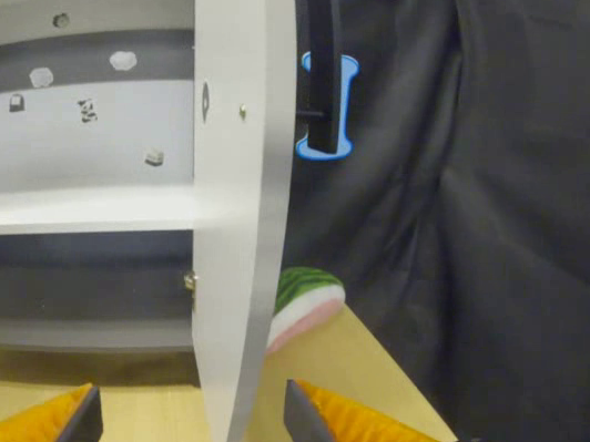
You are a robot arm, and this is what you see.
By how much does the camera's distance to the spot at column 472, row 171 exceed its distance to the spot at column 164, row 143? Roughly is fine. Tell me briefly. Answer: 31 cm, approximately.
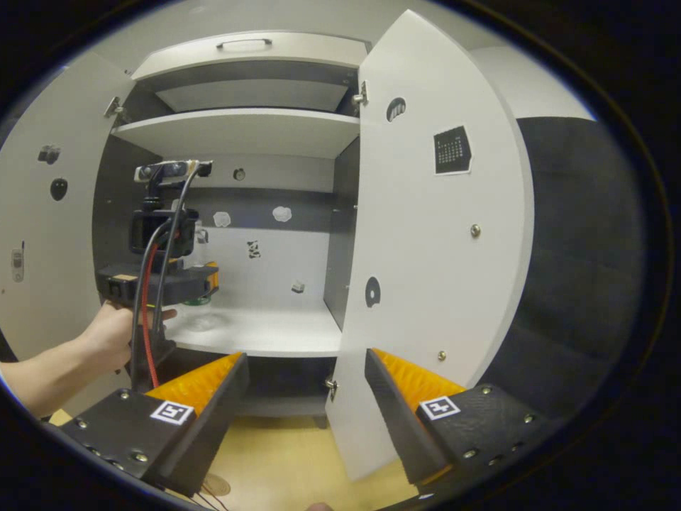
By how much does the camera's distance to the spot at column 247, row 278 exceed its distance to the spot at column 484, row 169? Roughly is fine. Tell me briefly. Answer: 45 cm, approximately.
